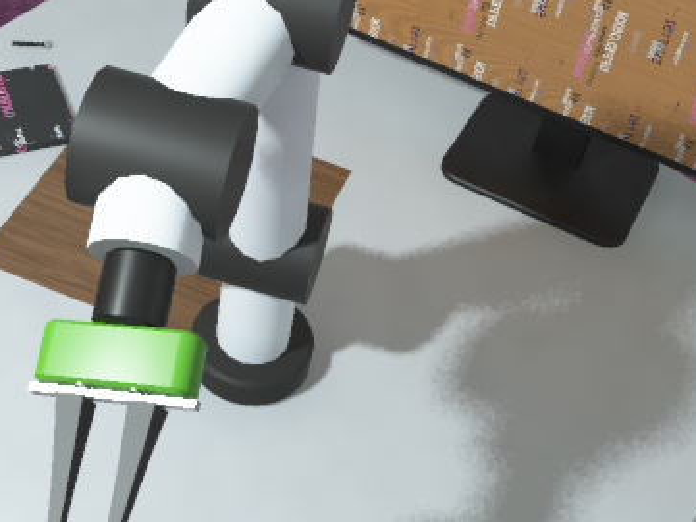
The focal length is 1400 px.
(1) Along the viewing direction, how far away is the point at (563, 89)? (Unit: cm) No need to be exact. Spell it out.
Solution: One hundred fifty centimetres.
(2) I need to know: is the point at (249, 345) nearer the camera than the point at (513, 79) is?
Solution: Yes.
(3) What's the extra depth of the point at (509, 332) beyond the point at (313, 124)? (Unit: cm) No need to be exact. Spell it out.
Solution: Thirty-eight centimetres.
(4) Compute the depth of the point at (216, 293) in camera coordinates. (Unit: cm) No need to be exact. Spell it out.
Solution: One hundred forty centimetres.
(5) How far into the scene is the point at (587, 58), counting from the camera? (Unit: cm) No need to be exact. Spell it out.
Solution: One hundred forty-six centimetres.
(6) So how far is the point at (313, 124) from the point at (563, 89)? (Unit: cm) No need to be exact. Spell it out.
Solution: Fifty-four centimetres.
